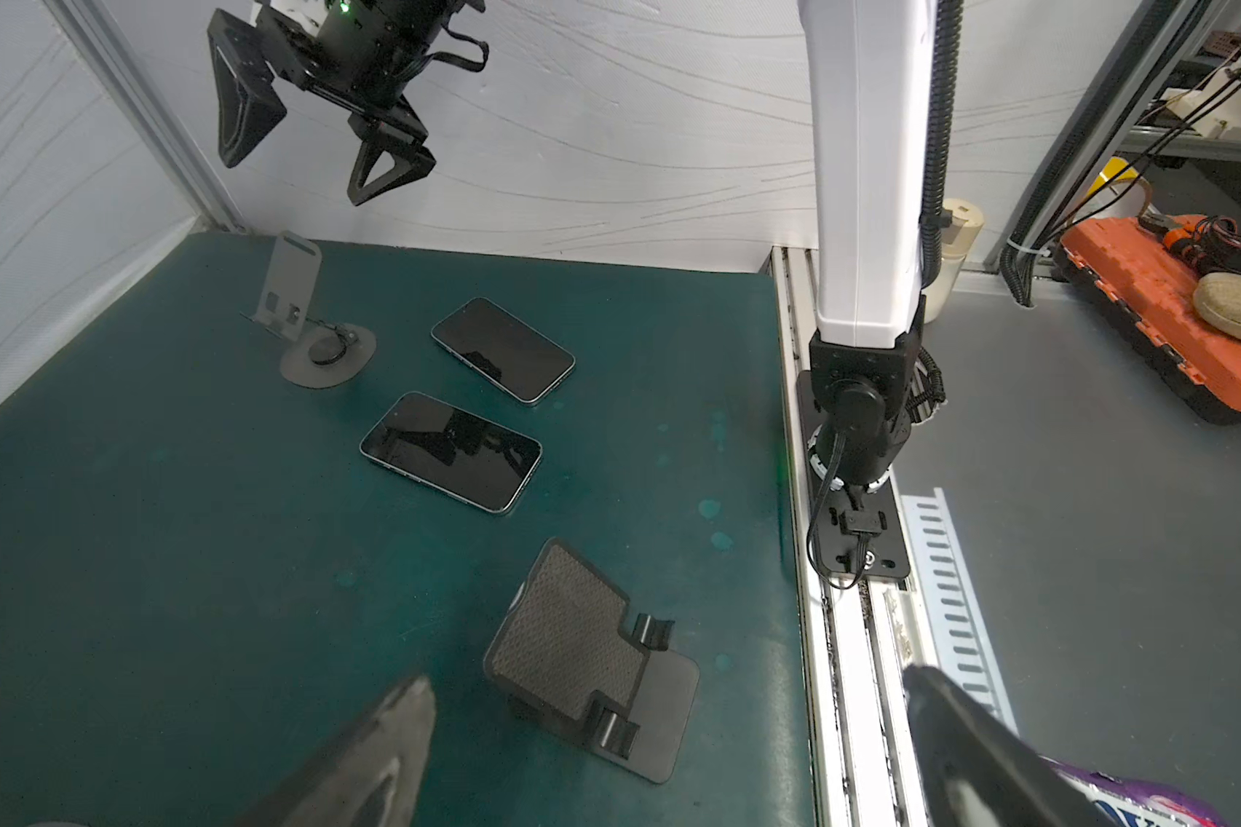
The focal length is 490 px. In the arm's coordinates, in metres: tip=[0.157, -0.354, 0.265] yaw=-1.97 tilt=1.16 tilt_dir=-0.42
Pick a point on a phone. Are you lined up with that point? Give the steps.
Phone: at (431, 441)
Going straight down, the gripper lands at: (654, 801)
Error right in the picture ≈ -0.197 m
Error up in the picture ≈ 0.237 m
Picture right, in the arm's axes = (cos(yaw), sin(yaw)) = (cos(-1.97), sin(-1.97)) = (-0.389, -0.921)
Picture up, in the arm's axes = (-sin(yaw), cos(yaw)) = (0.921, -0.389)
Move = error right × picture right + error up × picture up = -0.197 × (-0.389, -0.921) + 0.237 × (0.921, -0.389) = (0.295, 0.089) m
Target = tip + move = (0.157, -0.354) + (0.295, 0.089) = (0.452, -0.265) m
Length of the move = √(0.295² + 0.089²) = 0.308 m
Lined up (within 0.02 m)? 0.308 ≥ 0.02, so no
